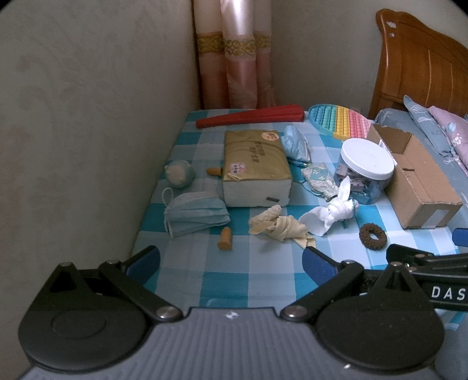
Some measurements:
Prompt: For a time-of-flight sensor at the lens, would the brown scrunchie or the red folded fan return its echo later? Answer the brown scrunchie or the red folded fan.
Response: The red folded fan

Prompt: To separate the blue face mask from the brown scrunchie by inserting the gripper between them, on which side of the brown scrunchie does it enter in the image, left or right?
Response: Left

Prompt: If you sort the blue face mask and the brown scrunchie by x ascending, which is at index 0, the brown scrunchie or the blue face mask?
Response: The blue face mask

